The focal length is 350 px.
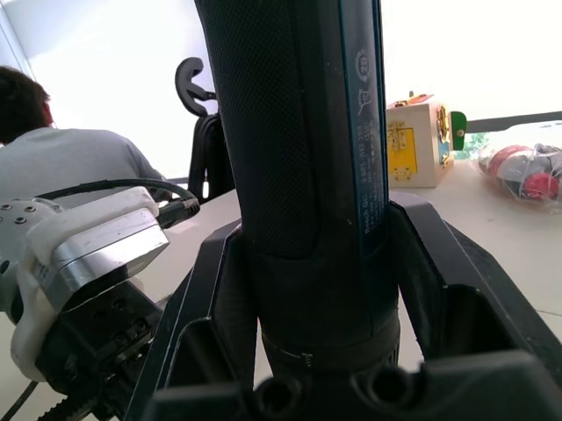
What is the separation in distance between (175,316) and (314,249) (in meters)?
0.030

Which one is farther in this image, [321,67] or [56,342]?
[56,342]

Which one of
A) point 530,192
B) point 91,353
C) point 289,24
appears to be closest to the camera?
point 289,24

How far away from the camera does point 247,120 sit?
2.68 inches

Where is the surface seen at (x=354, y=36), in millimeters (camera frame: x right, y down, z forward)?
(13, -31, 62)

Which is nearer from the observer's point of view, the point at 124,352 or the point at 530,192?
the point at 124,352

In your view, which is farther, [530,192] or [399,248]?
[530,192]

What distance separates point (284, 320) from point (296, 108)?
0.050 m

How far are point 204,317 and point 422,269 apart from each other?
0.134ft

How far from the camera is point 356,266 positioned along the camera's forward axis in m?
0.074

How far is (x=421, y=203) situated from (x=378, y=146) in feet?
0.058

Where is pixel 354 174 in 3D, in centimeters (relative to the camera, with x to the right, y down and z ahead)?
(1.4, -0.7, 6.8)

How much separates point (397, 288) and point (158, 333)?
0.056 metres

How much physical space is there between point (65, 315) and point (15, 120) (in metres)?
0.986

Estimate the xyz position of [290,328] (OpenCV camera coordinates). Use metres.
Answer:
(0.002, 0.029, 0.083)

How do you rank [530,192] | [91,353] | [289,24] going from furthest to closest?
[530,192] → [91,353] → [289,24]

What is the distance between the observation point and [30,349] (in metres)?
0.136

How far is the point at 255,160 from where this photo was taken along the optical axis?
0.070 m

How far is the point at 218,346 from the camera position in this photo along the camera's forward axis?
63 mm

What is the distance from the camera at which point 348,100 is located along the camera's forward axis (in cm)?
6.4

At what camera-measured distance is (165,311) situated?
2.54 inches

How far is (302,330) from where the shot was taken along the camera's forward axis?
0.269 feet

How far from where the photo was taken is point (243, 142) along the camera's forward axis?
0.070m
